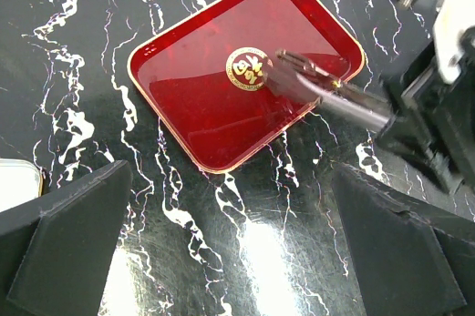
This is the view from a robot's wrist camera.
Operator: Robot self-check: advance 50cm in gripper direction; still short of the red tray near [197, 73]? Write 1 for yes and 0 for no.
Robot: 0
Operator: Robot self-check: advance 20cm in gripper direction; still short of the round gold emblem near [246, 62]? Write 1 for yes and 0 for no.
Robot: 1
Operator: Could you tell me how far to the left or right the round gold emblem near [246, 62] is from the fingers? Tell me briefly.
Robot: From here, 1.2cm to the right.
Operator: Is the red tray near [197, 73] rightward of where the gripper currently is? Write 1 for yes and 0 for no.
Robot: 0
